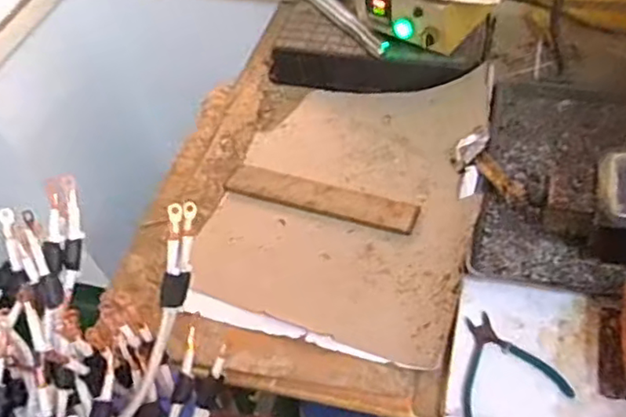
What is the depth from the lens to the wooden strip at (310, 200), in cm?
89.3
